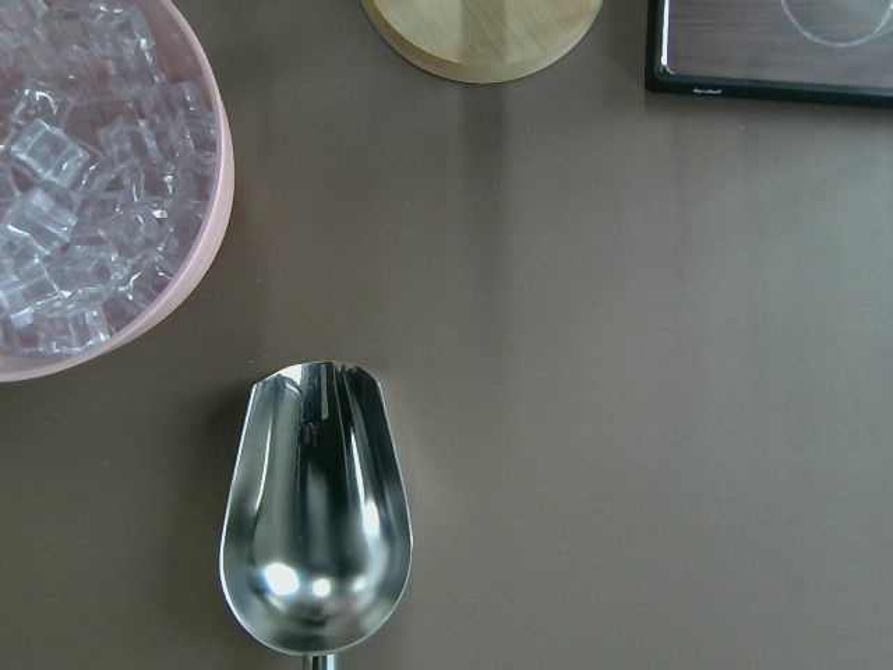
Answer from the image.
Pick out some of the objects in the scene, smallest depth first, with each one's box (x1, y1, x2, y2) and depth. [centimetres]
clear plastic ice cube: [35, 303, 110, 356]; 29.1 cm
clear plastic ice cube: [0, 317, 42, 356]; 29.4 cm
clear plastic ice cube: [0, 265, 64, 327]; 30.0 cm
clear plastic ice cube: [121, 262, 172, 311]; 30.2 cm
clear plastic ice cube: [47, 243, 130, 302]; 30.3 cm
pink bowl: [0, 0, 234, 382]; 30.7 cm
clear plastic ice cube: [0, 188, 77, 261]; 30.8 cm
clear plastic ice cube: [100, 204, 163, 258]; 31.0 cm
clear plastic ice cube: [10, 119, 91, 187]; 31.4 cm
clear plastic ice cube: [165, 112, 216, 174]; 31.5 cm
clear plastic ice cube: [124, 162, 177, 211]; 31.6 cm
clear plastic ice cube: [140, 81, 211, 123]; 32.0 cm
clear plastic ice cube: [8, 80, 74, 128]; 32.1 cm
clear plastic ice cube: [98, 116, 163, 165]; 32.2 cm
metal scoop: [220, 362, 412, 670]; 33.6 cm
round wooden board: [361, 0, 603, 84]; 36.2 cm
black rectangular tray: [646, 0, 893, 107]; 36.4 cm

